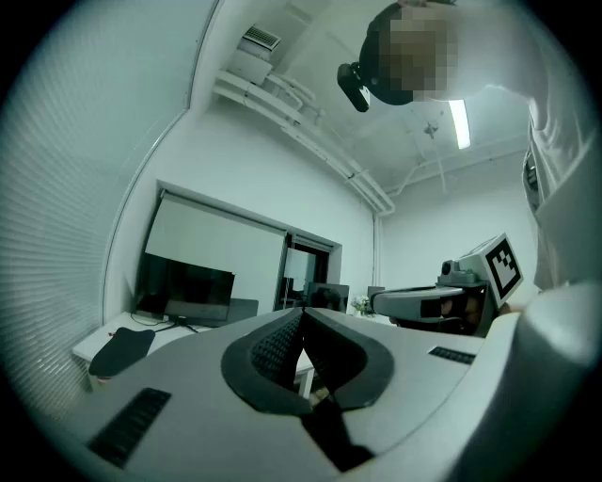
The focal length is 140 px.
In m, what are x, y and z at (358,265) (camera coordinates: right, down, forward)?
(0.998, 0.463, 2.367)

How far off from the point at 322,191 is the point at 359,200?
1142 millimetres

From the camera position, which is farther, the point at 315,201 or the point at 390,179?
the point at 390,179

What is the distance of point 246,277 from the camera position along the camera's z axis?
1.360 meters

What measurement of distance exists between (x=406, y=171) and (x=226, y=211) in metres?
3.614

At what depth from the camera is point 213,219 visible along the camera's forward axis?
1.233 metres

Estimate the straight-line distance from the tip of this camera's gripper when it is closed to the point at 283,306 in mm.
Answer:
1750

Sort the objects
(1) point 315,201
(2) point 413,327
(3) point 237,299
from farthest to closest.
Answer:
(1) point 315,201
(3) point 237,299
(2) point 413,327

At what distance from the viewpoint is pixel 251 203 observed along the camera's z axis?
1.346 metres

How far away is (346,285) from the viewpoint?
1.670 m

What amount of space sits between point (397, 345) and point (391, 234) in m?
3.404

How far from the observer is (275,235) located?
162.8 centimetres

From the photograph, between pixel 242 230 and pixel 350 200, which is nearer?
pixel 242 230

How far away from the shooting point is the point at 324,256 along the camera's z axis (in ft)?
7.389

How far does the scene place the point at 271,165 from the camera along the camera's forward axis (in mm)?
1560

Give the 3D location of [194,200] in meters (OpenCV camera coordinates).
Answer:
(-1.020, -0.367, 1.137)

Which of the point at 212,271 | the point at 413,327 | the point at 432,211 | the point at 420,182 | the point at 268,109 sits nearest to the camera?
the point at 413,327

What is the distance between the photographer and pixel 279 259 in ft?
5.333

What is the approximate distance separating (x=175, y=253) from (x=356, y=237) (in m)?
2.546

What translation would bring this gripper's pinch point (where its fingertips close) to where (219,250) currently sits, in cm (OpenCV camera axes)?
(-78.7, 5.4, 112.6)

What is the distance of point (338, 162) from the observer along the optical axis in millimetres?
1890

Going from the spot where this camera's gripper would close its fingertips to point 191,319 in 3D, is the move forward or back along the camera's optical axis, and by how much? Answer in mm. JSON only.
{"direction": "forward", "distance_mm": 720}

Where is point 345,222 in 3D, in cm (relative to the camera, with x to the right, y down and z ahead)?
(72.6, -28.1, 228.6)

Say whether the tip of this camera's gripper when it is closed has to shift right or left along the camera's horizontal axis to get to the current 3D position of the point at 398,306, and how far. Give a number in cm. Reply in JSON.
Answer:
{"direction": "right", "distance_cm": 8.6}

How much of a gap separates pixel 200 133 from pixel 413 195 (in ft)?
12.659

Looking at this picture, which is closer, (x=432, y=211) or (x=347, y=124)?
(x=347, y=124)

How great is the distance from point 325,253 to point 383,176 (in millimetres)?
2348
